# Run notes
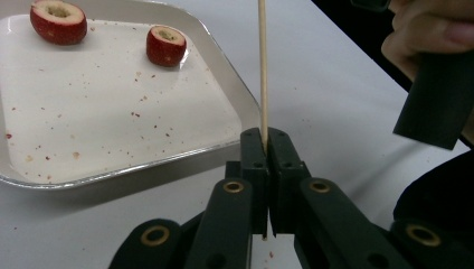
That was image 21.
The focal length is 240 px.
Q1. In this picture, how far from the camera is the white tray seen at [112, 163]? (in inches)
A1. Around 5.0 inches

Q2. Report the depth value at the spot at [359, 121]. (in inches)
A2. Around 10.5 inches

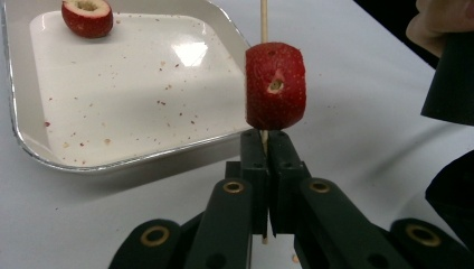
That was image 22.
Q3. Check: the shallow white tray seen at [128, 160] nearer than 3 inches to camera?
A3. No

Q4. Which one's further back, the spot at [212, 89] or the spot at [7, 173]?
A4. The spot at [212, 89]

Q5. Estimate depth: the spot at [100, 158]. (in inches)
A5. Around 4.8 inches

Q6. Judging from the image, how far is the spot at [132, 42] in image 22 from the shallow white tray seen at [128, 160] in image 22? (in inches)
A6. Around 4.2 inches

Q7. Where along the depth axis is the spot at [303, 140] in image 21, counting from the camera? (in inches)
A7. Around 8.2 inches

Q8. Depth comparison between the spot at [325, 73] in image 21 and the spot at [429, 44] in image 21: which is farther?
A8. The spot at [325, 73] in image 21

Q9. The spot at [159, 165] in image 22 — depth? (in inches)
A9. Around 5.2 inches

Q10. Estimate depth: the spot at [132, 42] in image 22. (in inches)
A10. Around 7.0 inches

